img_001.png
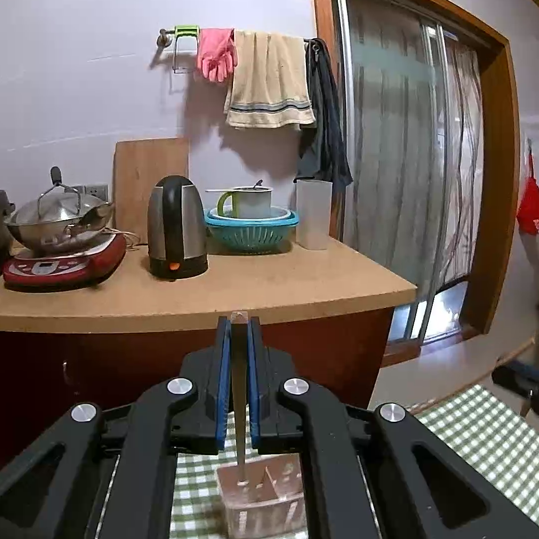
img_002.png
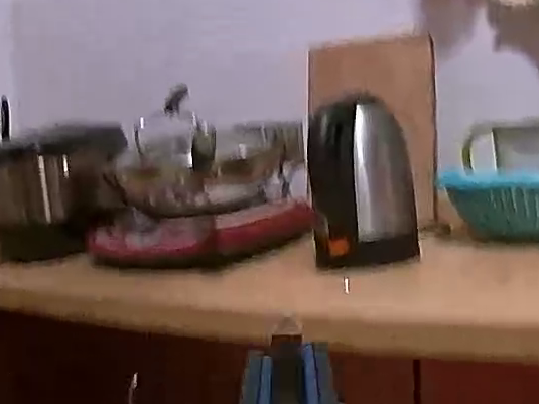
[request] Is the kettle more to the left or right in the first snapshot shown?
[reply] left
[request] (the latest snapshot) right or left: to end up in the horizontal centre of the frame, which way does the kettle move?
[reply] left
